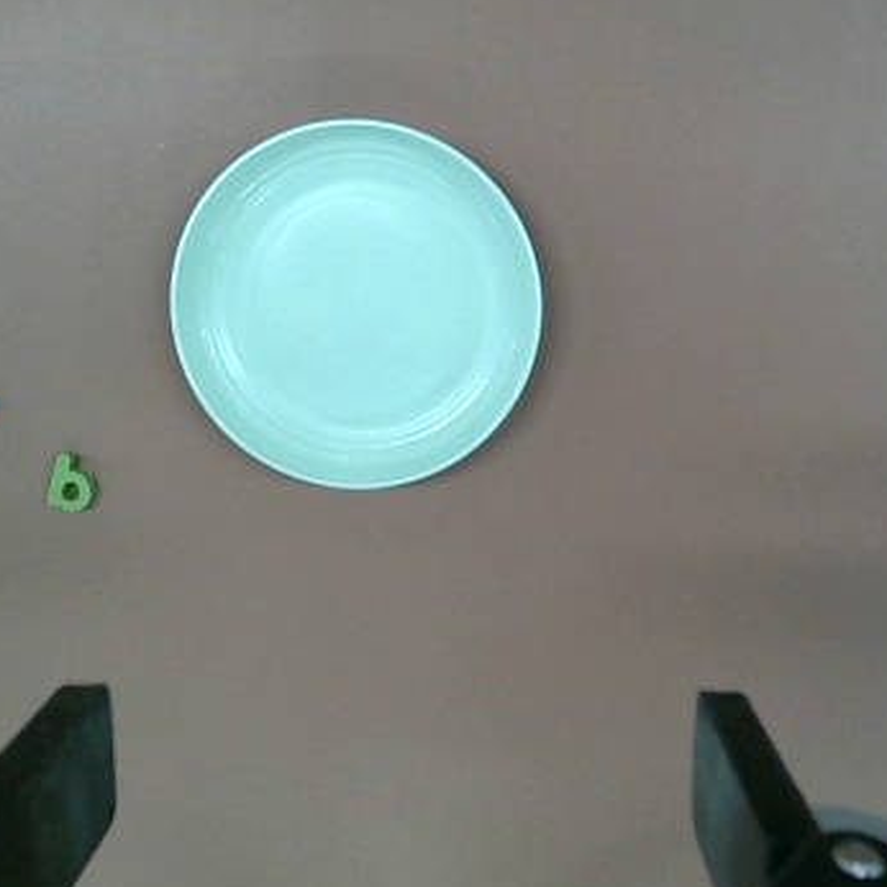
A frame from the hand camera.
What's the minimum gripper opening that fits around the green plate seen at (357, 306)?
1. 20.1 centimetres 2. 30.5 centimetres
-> 1
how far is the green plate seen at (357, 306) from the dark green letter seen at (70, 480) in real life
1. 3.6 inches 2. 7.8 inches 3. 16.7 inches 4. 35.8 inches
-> 2
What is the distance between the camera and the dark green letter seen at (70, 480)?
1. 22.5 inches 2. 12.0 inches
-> 1
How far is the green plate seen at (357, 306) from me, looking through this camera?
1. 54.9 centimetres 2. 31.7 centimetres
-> 1
